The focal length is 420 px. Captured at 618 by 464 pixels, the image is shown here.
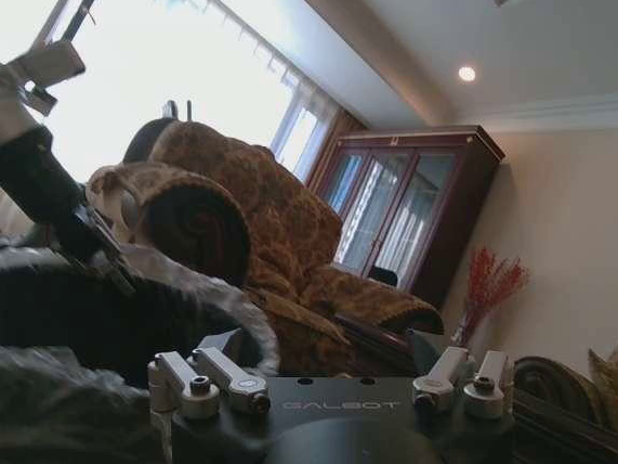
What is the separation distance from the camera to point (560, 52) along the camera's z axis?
2574mm

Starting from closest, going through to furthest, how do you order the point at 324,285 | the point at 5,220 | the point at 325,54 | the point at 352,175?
the point at 324,285 < the point at 5,220 < the point at 325,54 < the point at 352,175

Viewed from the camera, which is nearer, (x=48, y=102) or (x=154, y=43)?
(x=48, y=102)

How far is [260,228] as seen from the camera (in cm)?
166.8

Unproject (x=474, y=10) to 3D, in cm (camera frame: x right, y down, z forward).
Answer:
(99.3, -132.8, 255.5)

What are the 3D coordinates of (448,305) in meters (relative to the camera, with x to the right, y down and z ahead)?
(0.982, 0.515, 2.961)

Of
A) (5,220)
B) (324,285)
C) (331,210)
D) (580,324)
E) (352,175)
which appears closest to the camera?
(324,285)

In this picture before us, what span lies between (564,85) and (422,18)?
40.83 inches

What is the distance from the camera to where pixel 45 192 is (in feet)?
1.090

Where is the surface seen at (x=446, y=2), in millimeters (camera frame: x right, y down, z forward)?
(836, -1393, 2592)

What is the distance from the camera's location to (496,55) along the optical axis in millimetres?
2831

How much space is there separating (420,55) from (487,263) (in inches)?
63.92

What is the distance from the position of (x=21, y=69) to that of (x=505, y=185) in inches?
125.18

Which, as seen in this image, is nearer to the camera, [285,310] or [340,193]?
[285,310]

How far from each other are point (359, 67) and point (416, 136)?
68.3 cm

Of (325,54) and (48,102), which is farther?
(325,54)

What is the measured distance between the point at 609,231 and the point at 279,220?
195.8 centimetres

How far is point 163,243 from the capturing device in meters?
0.974

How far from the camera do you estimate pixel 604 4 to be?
2171 mm

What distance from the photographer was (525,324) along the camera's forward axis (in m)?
2.519

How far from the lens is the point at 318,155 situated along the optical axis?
412.5 cm

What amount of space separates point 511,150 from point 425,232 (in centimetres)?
97.7

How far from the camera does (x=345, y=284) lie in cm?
174.1
